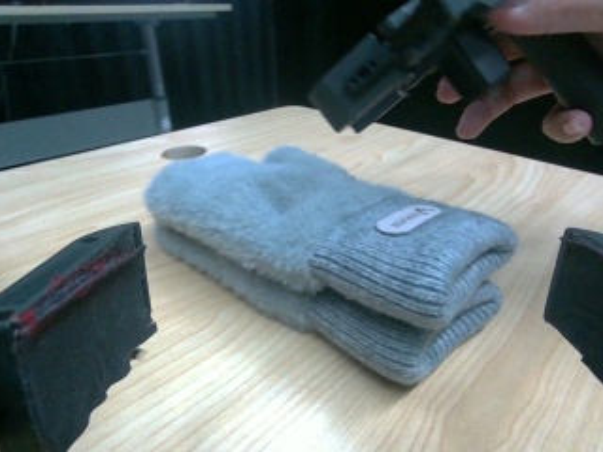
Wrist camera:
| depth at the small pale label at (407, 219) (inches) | 7.1 |
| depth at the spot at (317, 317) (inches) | 7.8 |
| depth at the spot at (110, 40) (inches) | 64.0 |
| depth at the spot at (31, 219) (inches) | 12.9 |
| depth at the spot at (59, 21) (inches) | 44.8 |
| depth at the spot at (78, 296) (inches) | 2.6 |
